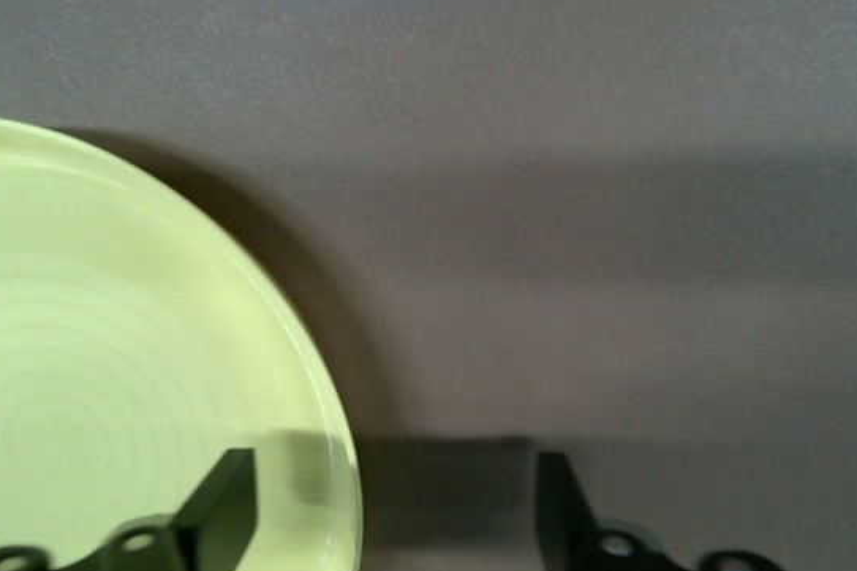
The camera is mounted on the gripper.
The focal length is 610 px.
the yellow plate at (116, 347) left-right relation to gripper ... left
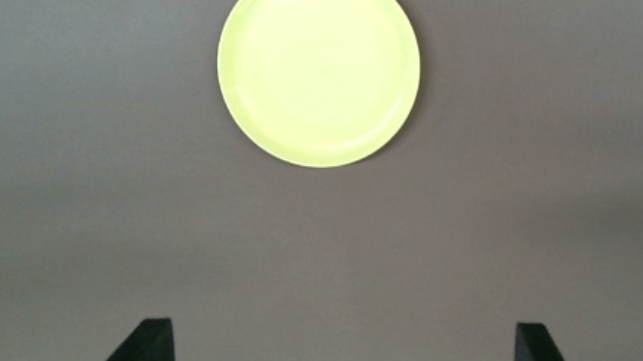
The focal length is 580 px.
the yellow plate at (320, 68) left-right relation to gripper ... left
